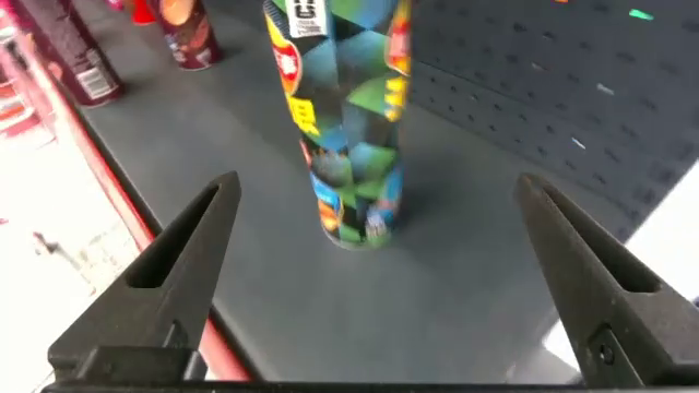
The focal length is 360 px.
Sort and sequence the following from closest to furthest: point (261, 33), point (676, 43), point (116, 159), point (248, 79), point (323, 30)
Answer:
1. point (323, 30)
2. point (676, 43)
3. point (116, 159)
4. point (248, 79)
5. point (261, 33)

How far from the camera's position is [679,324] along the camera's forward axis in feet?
0.225

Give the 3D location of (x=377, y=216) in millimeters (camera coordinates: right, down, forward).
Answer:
(20, 13, 258)

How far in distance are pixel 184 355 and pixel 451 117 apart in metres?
0.367

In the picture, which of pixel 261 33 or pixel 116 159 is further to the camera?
pixel 261 33

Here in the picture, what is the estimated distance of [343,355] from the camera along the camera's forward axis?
233mm

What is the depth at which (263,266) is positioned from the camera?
28.2 cm

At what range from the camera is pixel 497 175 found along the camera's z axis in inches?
12.91

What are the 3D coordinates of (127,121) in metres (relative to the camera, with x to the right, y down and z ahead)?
(-0.276, -0.096, 0.442)

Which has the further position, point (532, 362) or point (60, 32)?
point (60, 32)

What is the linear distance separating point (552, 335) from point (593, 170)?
5.97 inches

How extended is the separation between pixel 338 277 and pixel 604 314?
206 mm

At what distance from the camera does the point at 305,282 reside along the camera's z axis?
270 millimetres

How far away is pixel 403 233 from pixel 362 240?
0.126 ft

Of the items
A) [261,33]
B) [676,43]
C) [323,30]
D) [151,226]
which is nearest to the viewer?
[323,30]

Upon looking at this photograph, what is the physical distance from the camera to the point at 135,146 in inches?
15.96

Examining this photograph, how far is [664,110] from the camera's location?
0.799 ft

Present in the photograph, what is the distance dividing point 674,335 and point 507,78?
294 mm

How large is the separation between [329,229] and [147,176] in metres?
0.216

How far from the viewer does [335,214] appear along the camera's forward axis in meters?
0.256

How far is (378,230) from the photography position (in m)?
0.270

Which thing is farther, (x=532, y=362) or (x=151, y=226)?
(x=151, y=226)

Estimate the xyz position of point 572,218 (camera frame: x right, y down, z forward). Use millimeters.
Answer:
(61, 6, 98)
